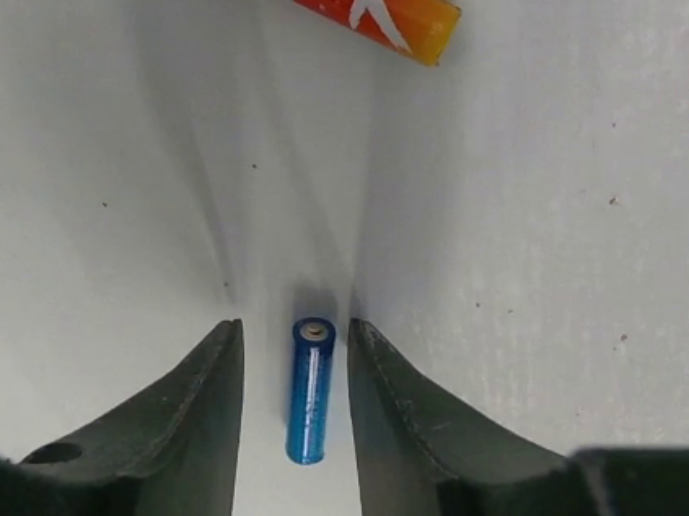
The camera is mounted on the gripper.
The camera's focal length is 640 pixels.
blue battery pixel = <311, 391>
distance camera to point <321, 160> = 12.8 centimeters
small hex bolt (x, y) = can't see any small hex bolt
